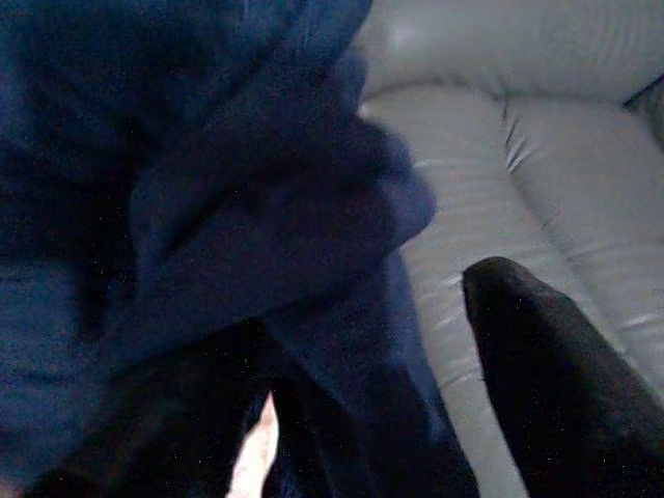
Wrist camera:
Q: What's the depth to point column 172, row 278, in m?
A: Its depth is about 0.07 metres.
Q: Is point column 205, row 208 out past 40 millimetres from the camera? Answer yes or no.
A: Yes
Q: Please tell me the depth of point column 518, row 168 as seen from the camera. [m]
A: Point column 518, row 168 sits about 0.51 metres away.
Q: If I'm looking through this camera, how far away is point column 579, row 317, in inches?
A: I'd estimate 3 inches.
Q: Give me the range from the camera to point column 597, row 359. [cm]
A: Around 6 centimetres.
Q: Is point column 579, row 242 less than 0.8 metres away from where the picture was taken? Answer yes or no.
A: Yes
